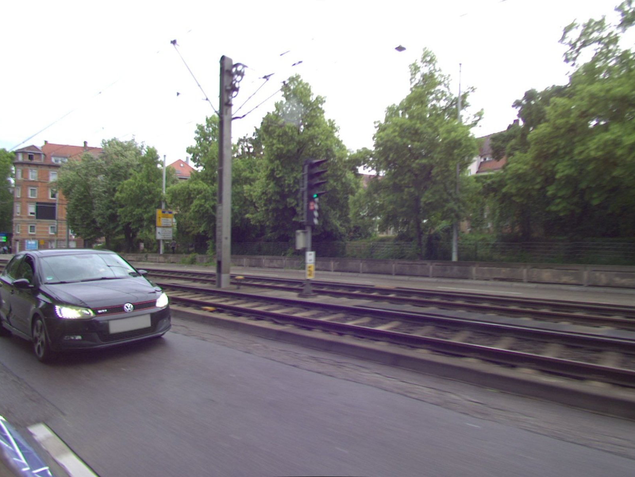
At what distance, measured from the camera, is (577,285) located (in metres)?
15.1

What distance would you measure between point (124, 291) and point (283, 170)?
68.1ft

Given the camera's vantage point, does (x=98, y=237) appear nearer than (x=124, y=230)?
No

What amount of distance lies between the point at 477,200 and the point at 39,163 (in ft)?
276

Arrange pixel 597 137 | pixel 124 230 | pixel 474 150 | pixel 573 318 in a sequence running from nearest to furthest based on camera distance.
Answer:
pixel 573 318, pixel 597 137, pixel 474 150, pixel 124 230

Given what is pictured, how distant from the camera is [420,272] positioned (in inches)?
773

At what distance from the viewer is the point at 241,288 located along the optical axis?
13.0 m

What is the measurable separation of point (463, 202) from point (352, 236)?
1244 centimetres

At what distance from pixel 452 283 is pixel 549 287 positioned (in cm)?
392

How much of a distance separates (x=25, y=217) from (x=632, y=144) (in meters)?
92.0

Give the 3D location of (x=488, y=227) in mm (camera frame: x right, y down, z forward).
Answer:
(12187, -759, 28037)

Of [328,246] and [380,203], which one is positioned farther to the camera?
[328,246]

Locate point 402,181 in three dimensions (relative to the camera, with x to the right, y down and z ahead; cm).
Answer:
(437, -283, 2018)

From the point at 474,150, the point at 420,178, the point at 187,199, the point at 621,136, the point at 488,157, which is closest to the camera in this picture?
the point at 621,136

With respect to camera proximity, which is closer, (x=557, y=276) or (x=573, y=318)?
(x=573, y=318)

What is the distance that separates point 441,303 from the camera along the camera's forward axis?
354 inches

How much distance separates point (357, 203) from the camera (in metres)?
23.0

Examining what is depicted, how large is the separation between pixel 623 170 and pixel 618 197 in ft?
25.6

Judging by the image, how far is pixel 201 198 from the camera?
3250 cm

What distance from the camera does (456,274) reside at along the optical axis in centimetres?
1843

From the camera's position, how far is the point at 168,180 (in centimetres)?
4348

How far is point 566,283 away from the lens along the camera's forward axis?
605 inches

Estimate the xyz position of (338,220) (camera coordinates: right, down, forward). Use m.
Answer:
(1.67, -1.35, 31.11)
